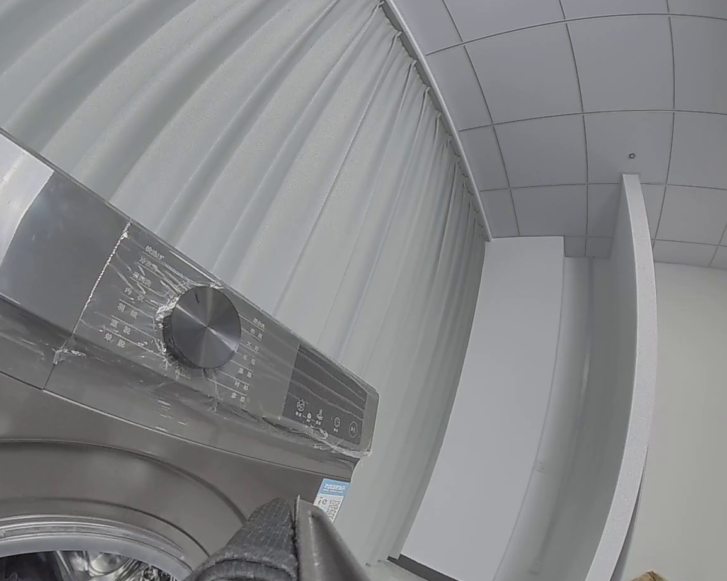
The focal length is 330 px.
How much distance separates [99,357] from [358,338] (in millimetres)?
1215

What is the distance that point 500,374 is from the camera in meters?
2.492

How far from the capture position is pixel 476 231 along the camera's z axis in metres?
2.998

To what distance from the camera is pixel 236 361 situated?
9.47 inches

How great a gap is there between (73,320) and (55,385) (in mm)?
43

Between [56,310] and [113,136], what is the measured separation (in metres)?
0.678

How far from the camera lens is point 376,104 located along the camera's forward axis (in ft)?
5.019

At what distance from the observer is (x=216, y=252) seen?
79.4cm

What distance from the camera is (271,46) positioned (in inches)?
38.33

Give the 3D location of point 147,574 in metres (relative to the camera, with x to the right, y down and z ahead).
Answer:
(-0.358, 0.508, 0.362)

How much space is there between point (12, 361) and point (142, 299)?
0.090 metres

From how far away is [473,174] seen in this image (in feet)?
8.823

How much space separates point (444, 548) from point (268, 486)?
2378 millimetres

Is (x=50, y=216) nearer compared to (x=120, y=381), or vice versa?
(x=50, y=216)

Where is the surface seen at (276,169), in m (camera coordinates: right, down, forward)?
(-0.258, -0.386, 0.982)

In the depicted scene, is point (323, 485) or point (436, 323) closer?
point (323, 485)

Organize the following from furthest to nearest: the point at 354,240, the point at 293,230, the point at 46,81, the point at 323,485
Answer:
the point at 354,240, the point at 293,230, the point at 46,81, the point at 323,485

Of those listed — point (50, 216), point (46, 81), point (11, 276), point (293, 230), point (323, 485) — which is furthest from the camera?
point (293, 230)

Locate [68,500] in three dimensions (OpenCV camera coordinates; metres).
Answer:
(-0.192, 0.141, 0.133)

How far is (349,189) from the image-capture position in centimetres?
130.6

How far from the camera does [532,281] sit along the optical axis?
111.70 inches

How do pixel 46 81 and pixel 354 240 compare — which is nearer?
pixel 46 81

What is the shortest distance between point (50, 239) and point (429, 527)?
262.4 centimetres
